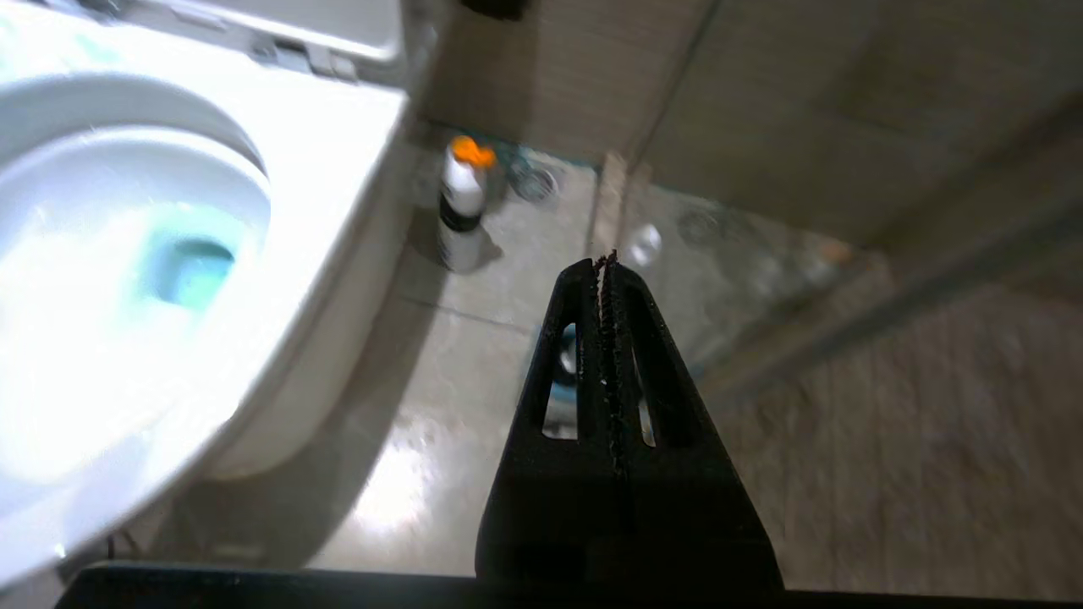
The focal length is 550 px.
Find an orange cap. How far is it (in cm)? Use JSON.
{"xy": [475, 155], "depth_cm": 68.4}
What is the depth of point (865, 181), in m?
0.922
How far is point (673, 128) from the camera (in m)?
0.907
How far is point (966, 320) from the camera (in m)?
1.055
